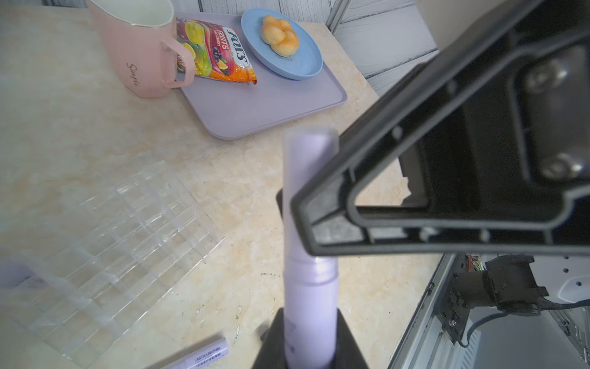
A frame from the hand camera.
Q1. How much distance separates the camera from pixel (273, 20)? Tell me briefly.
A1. Close to 0.451m.

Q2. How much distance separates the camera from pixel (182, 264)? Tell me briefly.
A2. Close to 0.244m.

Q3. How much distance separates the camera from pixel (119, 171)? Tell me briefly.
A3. Close to 0.252m.

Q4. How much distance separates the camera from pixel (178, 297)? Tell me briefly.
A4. Close to 0.231m.

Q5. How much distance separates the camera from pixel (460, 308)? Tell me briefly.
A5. Close to 0.411m.

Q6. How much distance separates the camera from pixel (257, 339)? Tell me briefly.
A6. Close to 0.250m.

